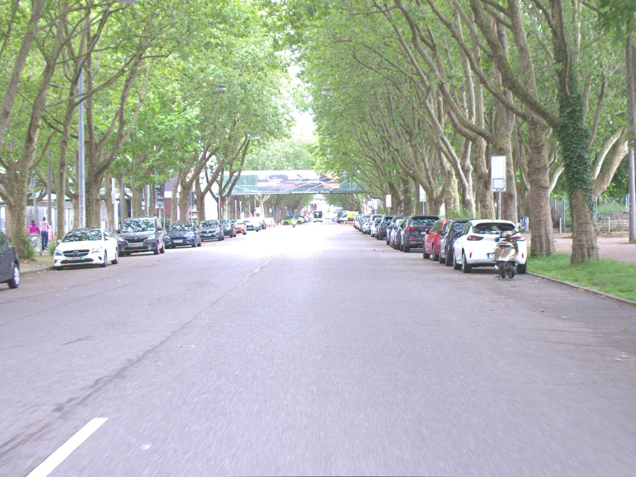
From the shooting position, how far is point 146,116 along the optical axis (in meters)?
79.4

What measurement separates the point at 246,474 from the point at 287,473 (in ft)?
0.79

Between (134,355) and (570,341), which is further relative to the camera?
(570,341)

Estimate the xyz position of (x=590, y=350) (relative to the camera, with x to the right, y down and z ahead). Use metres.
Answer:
(3.17, 1.30, 15.83)

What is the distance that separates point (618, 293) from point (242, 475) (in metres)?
19.8

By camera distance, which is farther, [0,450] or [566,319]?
[566,319]

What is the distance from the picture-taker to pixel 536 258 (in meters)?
36.5

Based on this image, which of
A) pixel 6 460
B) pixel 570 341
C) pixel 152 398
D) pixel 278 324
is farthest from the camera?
pixel 278 324

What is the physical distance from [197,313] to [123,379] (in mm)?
8542

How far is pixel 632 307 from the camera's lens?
78.1 ft

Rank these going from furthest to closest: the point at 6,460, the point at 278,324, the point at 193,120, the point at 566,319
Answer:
the point at 193,120
the point at 566,319
the point at 278,324
the point at 6,460

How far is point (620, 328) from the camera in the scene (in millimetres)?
19144

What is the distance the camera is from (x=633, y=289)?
27335 mm

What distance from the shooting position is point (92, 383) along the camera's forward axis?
1227 cm

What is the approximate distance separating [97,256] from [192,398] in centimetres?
3652

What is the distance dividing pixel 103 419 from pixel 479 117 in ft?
169

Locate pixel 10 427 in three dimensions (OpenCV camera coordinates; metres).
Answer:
(-2.19, 1.34, 9.74)

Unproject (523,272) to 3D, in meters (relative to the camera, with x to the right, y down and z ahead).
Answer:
(4.92, 0.80, 32.60)

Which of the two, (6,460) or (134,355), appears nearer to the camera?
(6,460)

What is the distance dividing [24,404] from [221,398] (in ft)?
5.26

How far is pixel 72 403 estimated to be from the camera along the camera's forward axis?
10.9 m

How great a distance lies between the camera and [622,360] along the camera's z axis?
48.6 ft

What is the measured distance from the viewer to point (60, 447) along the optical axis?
8848 mm
